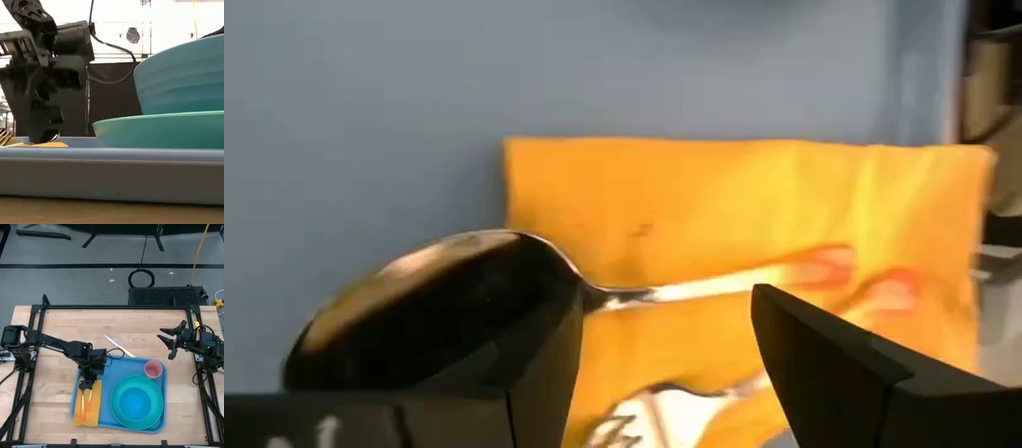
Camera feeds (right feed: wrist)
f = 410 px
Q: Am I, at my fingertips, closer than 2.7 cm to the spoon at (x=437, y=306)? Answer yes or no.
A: No.
